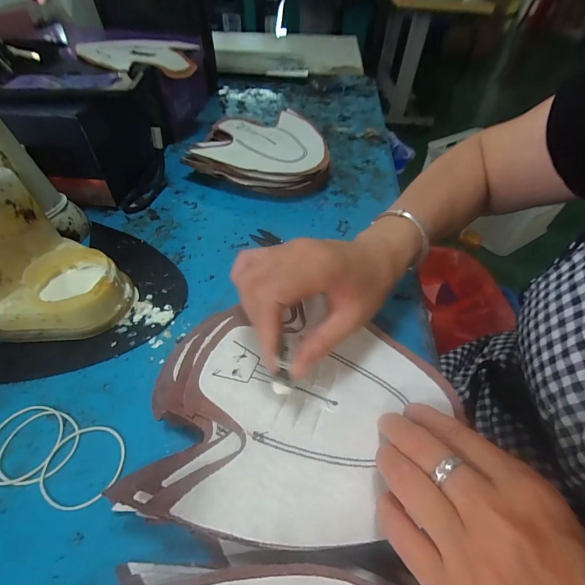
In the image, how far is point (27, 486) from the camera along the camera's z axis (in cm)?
21.0

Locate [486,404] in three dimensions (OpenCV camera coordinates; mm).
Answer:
(175, 102, 285)

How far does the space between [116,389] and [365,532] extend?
0.208m

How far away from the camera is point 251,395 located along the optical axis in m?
0.221

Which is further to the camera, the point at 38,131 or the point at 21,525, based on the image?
the point at 38,131

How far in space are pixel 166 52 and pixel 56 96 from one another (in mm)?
262

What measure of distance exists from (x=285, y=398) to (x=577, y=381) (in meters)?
0.171

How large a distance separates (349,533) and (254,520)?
53 millimetres

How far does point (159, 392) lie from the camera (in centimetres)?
23.2

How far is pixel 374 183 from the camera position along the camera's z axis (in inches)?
19.12

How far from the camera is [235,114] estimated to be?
0.647 meters

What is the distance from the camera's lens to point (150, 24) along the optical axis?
61.1 cm

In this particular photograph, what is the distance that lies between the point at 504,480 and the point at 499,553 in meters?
0.028

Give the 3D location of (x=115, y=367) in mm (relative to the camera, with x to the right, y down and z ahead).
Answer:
(-152, 64, 268)

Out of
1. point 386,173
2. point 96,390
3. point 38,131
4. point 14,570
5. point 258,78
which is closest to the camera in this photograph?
point 14,570

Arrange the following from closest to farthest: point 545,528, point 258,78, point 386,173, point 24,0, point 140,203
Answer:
point 545,528 < point 140,203 < point 386,173 < point 24,0 < point 258,78

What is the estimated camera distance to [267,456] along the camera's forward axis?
19.6cm

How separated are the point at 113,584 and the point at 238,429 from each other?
106 mm

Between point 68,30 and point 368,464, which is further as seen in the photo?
point 68,30

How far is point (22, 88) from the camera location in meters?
0.350

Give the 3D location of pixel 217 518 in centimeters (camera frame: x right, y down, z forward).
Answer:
(-4.1, 12.5, 17.3)

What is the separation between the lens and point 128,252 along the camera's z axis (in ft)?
1.191

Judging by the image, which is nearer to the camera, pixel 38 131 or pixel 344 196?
pixel 38 131
